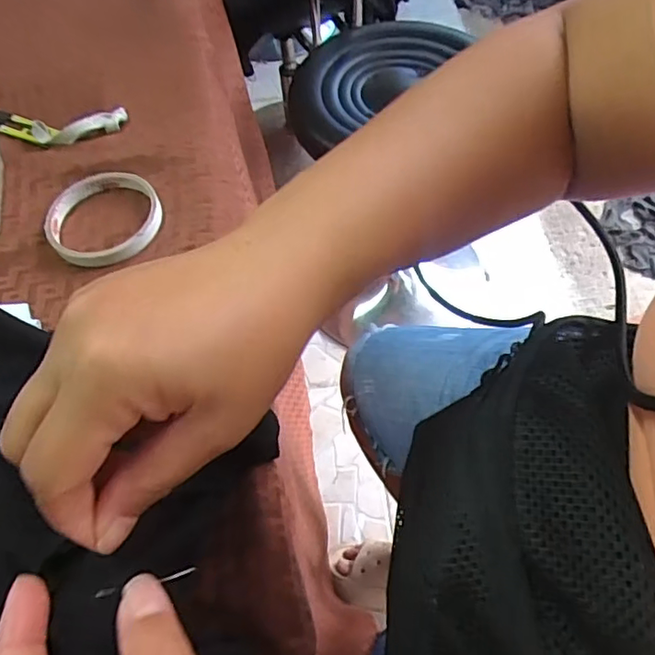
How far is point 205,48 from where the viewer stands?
589 mm

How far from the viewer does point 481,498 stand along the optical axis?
0.232 meters

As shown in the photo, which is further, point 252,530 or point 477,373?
point 477,373

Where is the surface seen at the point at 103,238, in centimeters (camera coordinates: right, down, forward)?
(-17.1, -6.8, 43.9)

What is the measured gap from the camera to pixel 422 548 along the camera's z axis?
0.769ft

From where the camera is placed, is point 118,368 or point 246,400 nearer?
point 118,368

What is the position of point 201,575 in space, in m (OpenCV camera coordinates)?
(-0.066, 0.131, 0.304)

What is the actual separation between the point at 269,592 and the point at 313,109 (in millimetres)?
685

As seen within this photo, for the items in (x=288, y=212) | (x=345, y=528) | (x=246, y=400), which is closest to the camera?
(x=246, y=400)

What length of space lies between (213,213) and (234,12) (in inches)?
28.49

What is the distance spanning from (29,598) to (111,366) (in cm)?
9.1

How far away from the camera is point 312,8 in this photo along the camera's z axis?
3.187 feet

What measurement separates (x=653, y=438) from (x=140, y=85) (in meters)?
0.514

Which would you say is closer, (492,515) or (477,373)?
(492,515)

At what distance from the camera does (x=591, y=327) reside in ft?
0.972

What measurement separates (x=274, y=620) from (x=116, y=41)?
574mm

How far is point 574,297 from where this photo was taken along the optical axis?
121.7cm

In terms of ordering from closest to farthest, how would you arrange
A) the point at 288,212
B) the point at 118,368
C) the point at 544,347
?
the point at 118,368 → the point at 288,212 → the point at 544,347

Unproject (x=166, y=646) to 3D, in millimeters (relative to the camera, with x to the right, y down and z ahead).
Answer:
(-50, 99, 180)

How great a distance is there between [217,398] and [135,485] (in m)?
0.043

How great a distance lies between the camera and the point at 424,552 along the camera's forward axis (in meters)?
0.234

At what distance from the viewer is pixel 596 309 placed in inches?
47.31

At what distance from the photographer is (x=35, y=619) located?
7.44 inches
